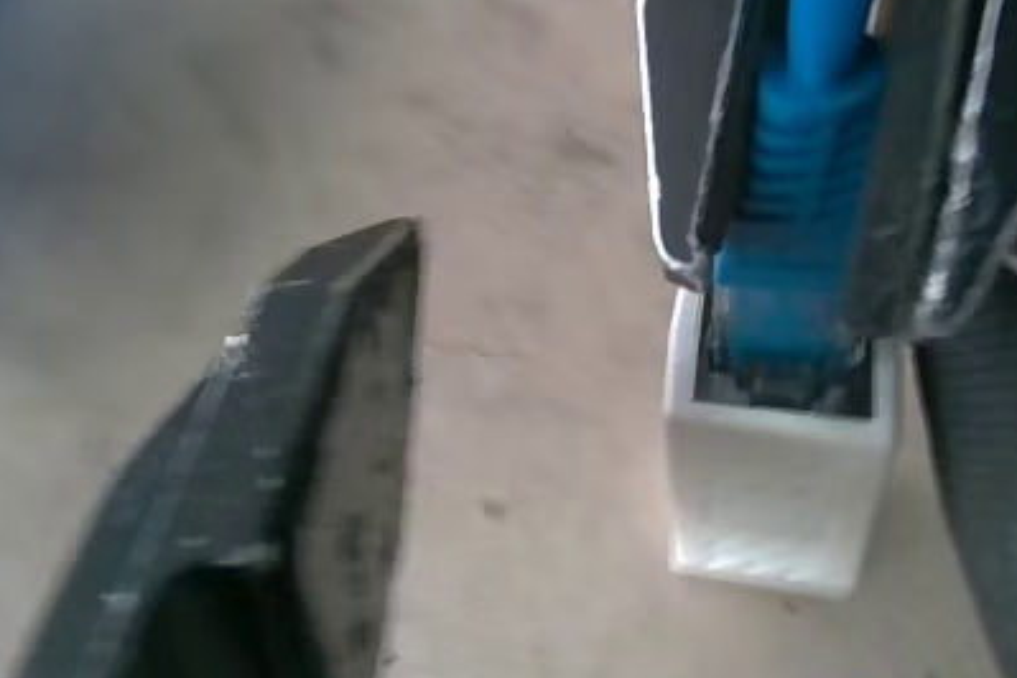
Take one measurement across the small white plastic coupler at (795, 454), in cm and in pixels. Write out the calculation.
Physical size: about 1.9 cm
Endpoints: (665, 429), (890, 473)
Apparent size = sqrt((890 - 665)^2 + (473 - 429)^2) = 229 px
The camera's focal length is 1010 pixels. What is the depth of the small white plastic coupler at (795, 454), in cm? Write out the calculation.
Depth = focal length * physical size / apparent size = 1010 * 1.9 / 229 = 8.4 cm
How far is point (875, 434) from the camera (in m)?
0.081
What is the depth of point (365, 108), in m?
0.155
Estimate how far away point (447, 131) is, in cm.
15.2
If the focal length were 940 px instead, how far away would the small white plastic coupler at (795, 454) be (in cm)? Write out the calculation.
Depth = focal length * physical size / apparent size = 940 * 1.9 / 229 = 7.8 cm
